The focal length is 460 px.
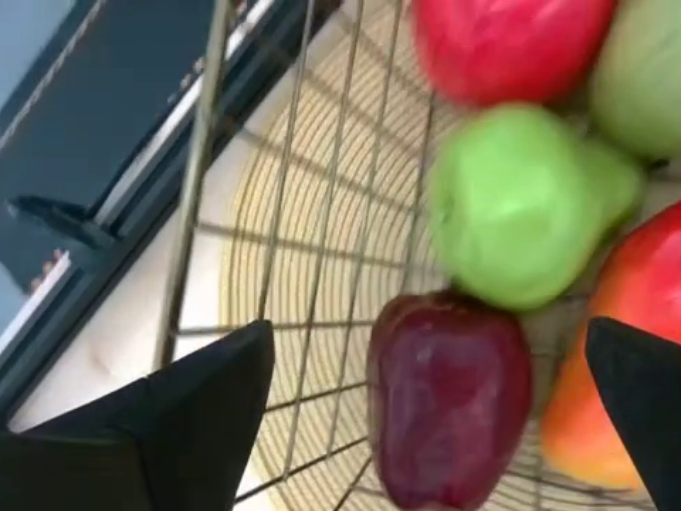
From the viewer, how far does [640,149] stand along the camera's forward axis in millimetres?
161

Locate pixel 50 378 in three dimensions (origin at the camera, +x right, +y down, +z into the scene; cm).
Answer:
(-19.0, 8.1, 31.9)

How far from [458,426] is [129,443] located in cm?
12.2

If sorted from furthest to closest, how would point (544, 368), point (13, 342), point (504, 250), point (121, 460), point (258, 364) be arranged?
point (13, 342), point (544, 368), point (504, 250), point (258, 364), point (121, 460)

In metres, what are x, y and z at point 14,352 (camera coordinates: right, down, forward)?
(-0.208, 0.063, 0.315)

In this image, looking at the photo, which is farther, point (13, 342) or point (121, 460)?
point (13, 342)

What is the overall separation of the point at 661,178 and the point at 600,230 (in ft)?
0.208

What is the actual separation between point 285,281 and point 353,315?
4.4 centimetres

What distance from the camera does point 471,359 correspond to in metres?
0.155

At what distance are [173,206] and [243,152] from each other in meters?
0.055

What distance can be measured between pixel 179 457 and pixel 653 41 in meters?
0.170

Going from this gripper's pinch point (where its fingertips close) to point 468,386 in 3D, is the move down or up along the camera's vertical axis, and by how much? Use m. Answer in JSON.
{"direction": "down", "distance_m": 0.025}

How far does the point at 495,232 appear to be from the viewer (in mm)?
149

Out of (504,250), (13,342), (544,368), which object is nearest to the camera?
(504,250)

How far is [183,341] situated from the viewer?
278 millimetres

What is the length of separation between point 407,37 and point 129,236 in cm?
19.8

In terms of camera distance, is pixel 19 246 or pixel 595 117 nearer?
pixel 595 117

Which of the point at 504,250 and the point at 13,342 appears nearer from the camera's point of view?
the point at 504,250

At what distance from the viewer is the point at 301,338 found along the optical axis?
25.1cm

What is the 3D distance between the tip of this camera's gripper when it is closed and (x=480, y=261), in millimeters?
56

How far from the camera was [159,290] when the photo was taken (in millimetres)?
291

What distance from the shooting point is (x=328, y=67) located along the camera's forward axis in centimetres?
25.8

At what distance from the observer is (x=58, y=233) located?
0.284m

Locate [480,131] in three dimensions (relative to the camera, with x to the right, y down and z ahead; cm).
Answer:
(5.0, -4.4, 15.9)

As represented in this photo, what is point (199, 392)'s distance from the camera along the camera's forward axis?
0.075 metres

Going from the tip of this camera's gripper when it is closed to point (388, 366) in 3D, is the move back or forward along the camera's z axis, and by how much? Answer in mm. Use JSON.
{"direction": "forward", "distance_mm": 58}

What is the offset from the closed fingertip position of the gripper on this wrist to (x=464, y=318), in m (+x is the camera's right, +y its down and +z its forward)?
(0.024, 0.002, 0.054)
